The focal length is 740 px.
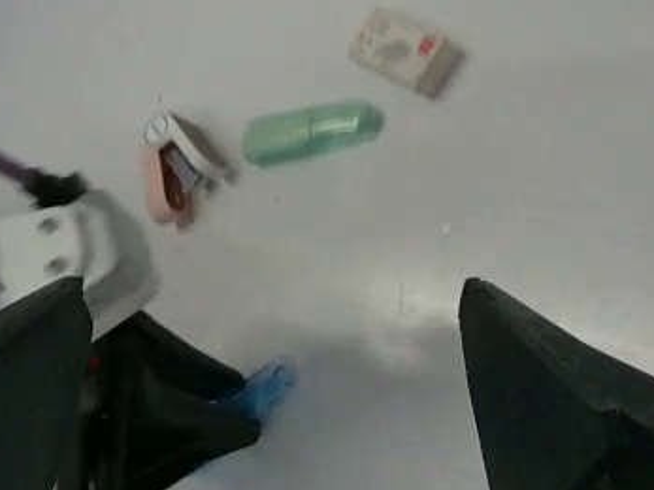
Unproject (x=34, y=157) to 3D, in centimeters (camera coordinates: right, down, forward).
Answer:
(-22.9, -6.9, 56.9)

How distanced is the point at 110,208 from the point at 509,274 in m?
0.175

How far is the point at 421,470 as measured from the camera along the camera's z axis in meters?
0.332

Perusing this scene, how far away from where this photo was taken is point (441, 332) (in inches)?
13.47

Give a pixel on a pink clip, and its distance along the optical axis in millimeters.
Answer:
[176, 164], 443 millimeters

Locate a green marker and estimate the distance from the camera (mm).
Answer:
(313,132), 400 mm

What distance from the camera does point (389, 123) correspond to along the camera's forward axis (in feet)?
1.270

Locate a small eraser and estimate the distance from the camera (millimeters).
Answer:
[409,49], 371 millimeters

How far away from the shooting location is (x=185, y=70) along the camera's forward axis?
491 mm

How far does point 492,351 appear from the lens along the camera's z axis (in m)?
0.127

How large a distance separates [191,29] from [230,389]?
25.6 centimetres

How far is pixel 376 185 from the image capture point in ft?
1.254

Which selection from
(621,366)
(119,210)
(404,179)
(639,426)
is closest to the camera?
(639,426)

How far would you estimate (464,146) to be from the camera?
1.177 feet

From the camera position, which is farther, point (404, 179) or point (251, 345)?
point (251, 345)

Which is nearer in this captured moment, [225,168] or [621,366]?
[621,366]

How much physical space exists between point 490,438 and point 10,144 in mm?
560

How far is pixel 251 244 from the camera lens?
0.421 m

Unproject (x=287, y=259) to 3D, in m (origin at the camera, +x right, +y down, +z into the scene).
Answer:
(-0.022, 0.007, 0.403)

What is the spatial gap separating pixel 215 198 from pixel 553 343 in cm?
35.5
